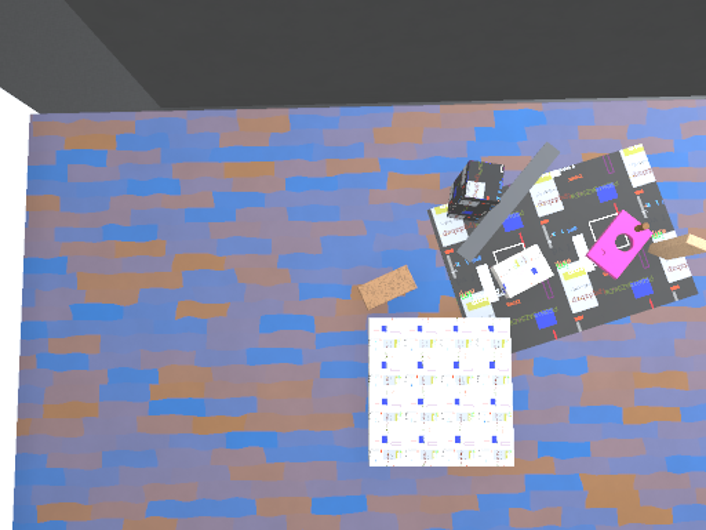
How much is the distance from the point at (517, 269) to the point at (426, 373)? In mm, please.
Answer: 212
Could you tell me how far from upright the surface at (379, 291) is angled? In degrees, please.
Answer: 90
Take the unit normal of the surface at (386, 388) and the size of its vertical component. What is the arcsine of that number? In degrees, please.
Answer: 90
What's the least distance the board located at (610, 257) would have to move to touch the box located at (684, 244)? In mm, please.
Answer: 10
